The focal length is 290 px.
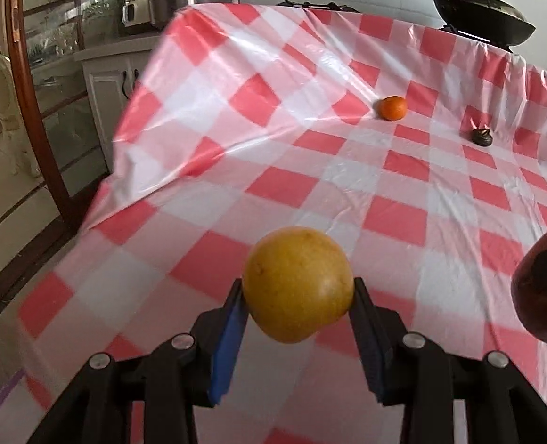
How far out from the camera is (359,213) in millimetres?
254

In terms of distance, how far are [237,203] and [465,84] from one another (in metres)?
0.439

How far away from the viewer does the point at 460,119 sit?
0.421 meters

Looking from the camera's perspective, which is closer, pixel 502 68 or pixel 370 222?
pixel 370 222

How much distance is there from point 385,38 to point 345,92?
15.4 cm

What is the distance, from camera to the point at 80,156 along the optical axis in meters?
1.236

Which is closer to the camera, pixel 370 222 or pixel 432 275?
pixel 432 275

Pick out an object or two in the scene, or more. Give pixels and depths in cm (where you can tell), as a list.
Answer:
- black lidded pan [480, 16]: 42.0 cm
- steel cooker [188, 2]
- round yellow fruit [297, 283]: 9.5 cm
- red-and-white checked table [419, 169]: 31.7 cm
- small dark fruit [481, 136]: 38.3 cm

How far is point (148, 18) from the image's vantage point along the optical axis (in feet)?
2.897

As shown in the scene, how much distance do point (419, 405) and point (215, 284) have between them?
164 millimetres

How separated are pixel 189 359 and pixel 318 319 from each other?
0.148 feet

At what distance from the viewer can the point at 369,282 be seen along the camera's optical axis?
19.6 cm

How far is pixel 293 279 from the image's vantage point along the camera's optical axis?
0.095m

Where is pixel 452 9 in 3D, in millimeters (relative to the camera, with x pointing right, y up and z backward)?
(423, 523, -463)

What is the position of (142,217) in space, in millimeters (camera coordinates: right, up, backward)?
(-121, 3, -248)

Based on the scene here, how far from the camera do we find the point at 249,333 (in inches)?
6.68

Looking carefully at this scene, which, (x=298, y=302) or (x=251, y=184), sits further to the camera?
(x=251, y=184)

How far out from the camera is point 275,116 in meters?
0.358
